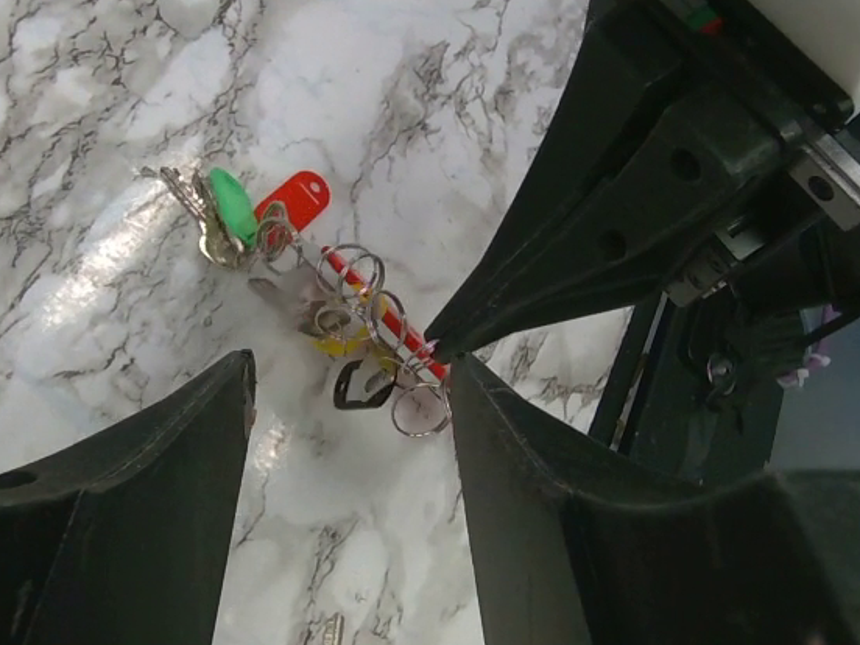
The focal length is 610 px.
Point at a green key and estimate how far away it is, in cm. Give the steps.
Location: (236, 207)
Opposite edges: (222, 169), (247, 245)
Size in the image = √((247 − 222)² + (245 − 169)²) = 80 px
Actual size ≈ 3.6 cm
Distance from the camera = focal length × actual size / size in the image = 610 × 3.6 / 80 = 27.4 cm
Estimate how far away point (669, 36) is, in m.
0.130
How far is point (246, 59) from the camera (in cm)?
30.3
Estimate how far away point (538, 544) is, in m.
0.070
